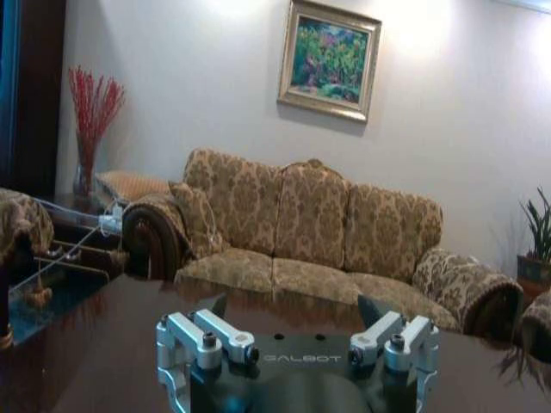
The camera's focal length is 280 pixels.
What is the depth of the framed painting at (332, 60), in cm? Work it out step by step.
Actual size ~ 75.9 cm
Opposite edges: (284, 53), (374, 67)
Size in pixels = sqrt((374 - 284)**2 + (67 - 53)**2) = 91 px
Depth = focal length * actual size / size in pixels = 280 * 75.9 / 91 = 233.5 cm
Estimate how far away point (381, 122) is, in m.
2.38
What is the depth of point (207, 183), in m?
2.04
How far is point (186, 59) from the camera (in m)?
2.30
